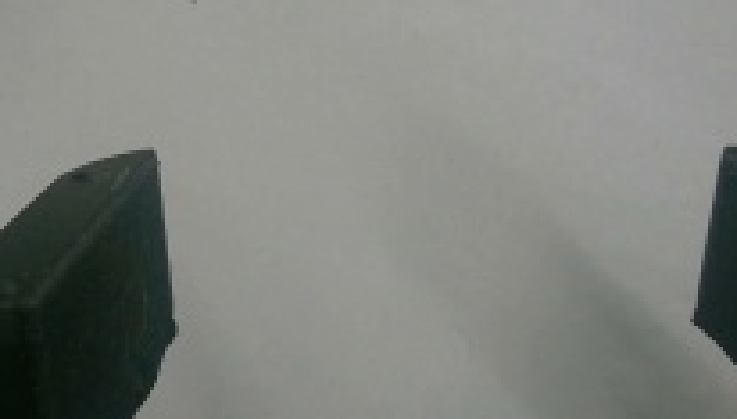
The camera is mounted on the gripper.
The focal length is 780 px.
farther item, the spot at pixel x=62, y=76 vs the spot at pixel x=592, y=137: The spot at pixel x=62, y=76
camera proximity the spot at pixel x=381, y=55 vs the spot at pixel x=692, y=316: The spot at pixel x=692, y=316
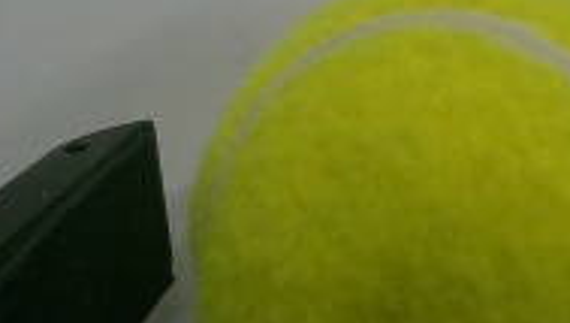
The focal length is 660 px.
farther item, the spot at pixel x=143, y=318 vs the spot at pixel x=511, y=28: The spot at pixel x=143, y=318
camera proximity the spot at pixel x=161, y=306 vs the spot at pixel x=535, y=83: The spot at pixel x=535, y=83
